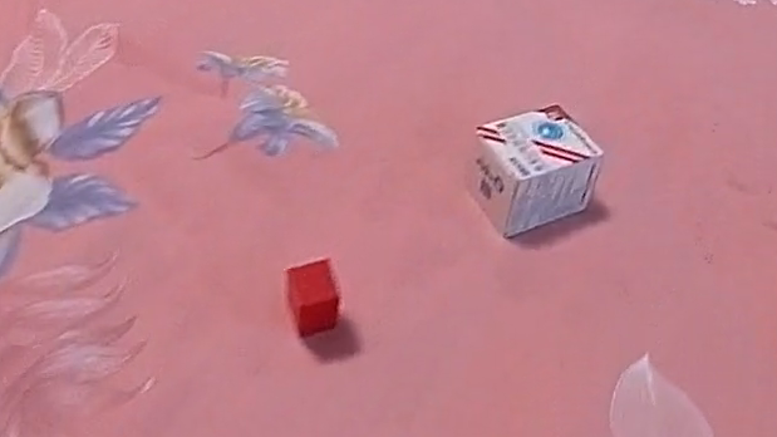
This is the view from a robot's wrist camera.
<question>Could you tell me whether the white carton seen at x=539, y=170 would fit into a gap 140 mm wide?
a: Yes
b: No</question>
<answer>a</answer>
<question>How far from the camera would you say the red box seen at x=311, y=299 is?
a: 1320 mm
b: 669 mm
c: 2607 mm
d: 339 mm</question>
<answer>d</answer>
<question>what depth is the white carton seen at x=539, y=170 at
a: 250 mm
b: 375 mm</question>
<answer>b</answer>
